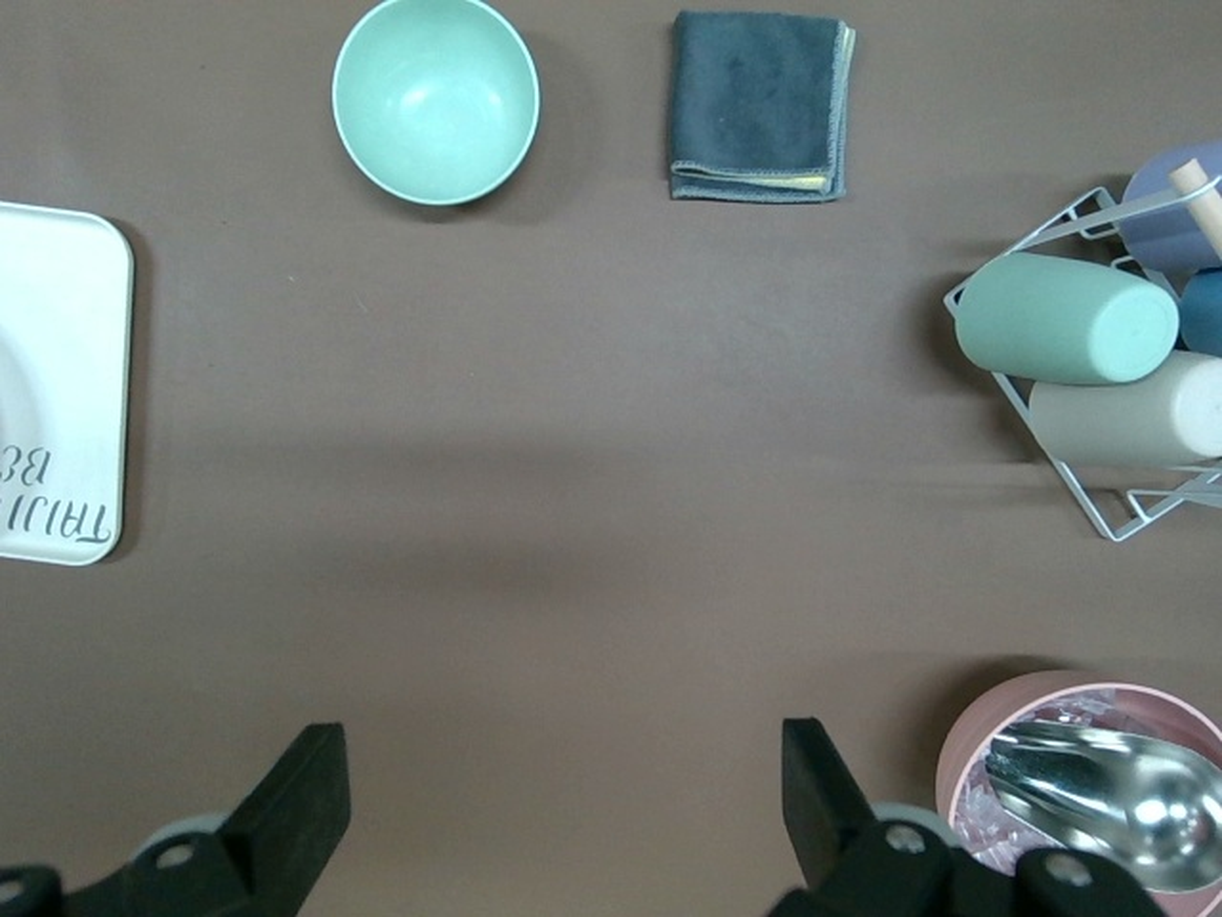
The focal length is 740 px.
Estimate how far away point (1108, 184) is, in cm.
52.6
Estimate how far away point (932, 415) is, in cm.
54.9
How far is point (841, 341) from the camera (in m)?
0.544
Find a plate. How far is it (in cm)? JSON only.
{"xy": [65, 262], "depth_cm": 54.5}
